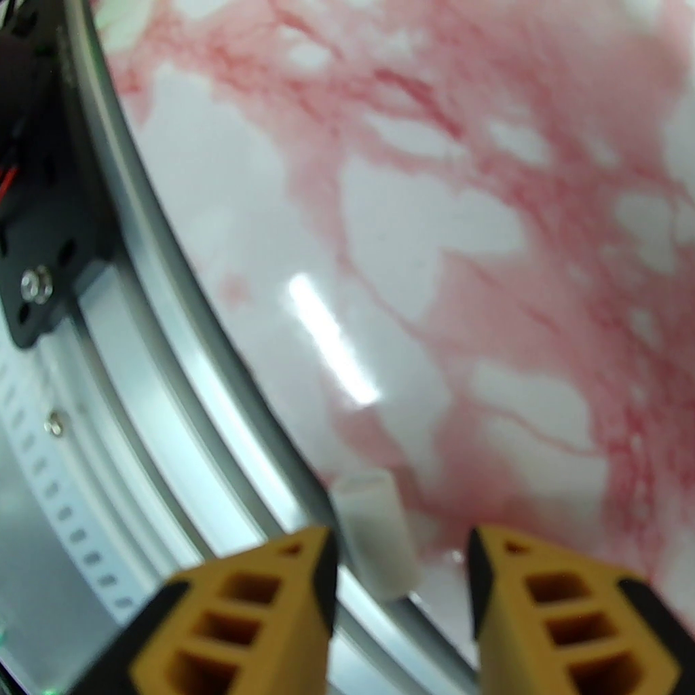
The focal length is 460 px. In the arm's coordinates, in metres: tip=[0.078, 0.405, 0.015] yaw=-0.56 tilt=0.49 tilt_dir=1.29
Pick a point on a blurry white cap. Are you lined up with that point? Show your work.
Blurry white cap: at (377, 537)
Where the gripper would land: (423, 520)
Gap right in the image ≈ -0.009 m
Gap up in the image ≈ 0.000 m
Image right, in the arm's axes = (cos(yaw), sin(yaw)) = (cos(-0.56), sin(-0.56)) = (0.847, -0.531)
Image up, in the arm's axes = (-sin(yaw), cos(yaw)) = (0.531, 0.847)
Move = gap right × image right + gap up × image up = -0.009 × (0.847, -0.531) + 0.000 × (0.531, 0.847) = (-0.008, 0.005) m
Goal = tip + move = (0.078, 0.405) + (-0.008, 0.005) = (0.070, 0.410) m
Length of the move = √((-0.008)² + 0.005²) = 0.009 m
Lined up (within 0.02 m)? 0.009 < 0.02, so yes
